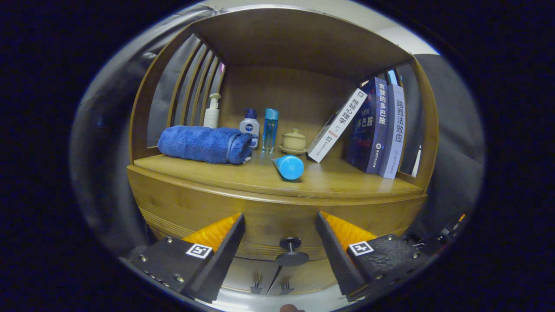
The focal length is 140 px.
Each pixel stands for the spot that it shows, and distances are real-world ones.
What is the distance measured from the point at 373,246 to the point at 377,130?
0.279m

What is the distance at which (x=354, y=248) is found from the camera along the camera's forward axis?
6.4 centimetres

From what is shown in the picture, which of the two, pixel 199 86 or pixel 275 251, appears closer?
pixel 275 251

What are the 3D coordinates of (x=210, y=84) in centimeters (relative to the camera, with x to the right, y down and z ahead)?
(-22.1, -27.8, 33.9)

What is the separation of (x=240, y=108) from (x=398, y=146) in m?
0.481

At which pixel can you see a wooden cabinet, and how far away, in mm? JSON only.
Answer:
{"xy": [182, 208], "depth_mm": 140}

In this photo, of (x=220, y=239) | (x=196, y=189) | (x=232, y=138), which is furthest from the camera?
(x=232, y=138)

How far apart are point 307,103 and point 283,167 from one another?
38.4cm

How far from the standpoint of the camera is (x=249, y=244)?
0.149 meters

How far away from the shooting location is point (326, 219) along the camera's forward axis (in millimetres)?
128

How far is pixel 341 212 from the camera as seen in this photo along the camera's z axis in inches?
5.74

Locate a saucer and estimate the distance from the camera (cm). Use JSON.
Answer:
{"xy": [294, 151], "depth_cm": 38.1}

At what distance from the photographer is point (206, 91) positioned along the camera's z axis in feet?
1.080

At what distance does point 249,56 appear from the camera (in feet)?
1.119

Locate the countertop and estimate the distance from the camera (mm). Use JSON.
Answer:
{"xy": [338, 180], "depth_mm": 206}

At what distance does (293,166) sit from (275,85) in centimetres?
41.4

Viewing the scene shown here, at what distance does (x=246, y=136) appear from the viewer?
0.254m

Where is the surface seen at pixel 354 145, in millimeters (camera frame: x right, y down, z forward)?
(208, -52, 365)

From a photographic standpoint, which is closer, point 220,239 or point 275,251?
point 220,239

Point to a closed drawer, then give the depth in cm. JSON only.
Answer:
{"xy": [269, 225], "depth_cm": 14.4}

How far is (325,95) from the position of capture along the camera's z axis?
1.468 ft
